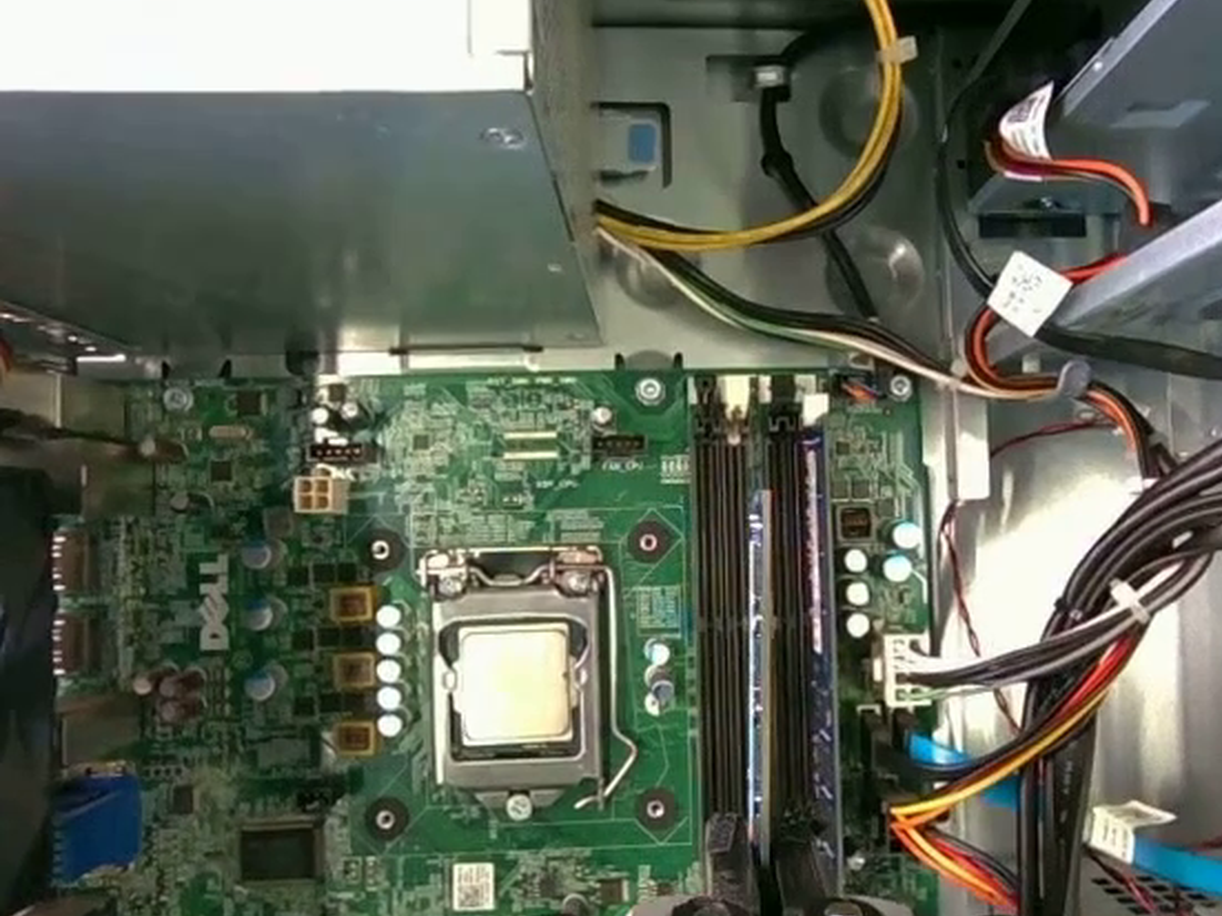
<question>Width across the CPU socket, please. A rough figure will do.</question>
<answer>approx. 46 mm</answer>
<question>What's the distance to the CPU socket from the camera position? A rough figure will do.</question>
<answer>approx. 243 mm</answer>
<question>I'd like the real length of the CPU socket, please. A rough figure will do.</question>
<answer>approx. 67 mm</answer>
